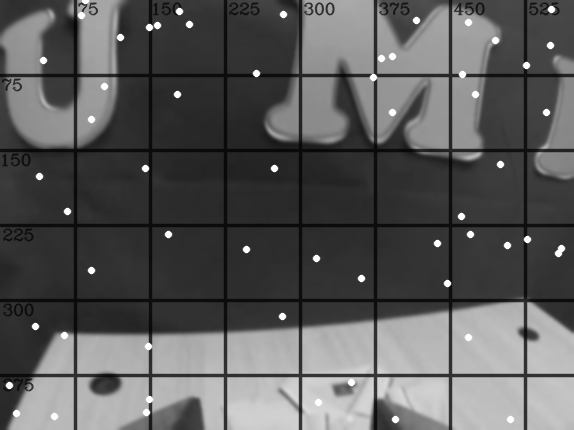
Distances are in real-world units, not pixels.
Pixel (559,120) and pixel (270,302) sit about 29.2 inches from each other.
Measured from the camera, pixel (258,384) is 19.6 inches away.
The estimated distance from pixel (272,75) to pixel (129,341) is 23.0 inches.
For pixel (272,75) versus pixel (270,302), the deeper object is pixel (270,302).
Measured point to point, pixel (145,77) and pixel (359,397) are 25.0 inches apart.
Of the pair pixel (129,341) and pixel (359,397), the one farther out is pixel (129,341).
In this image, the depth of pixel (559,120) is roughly 21.2 inches.
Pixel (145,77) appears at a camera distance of 17.4 inches.
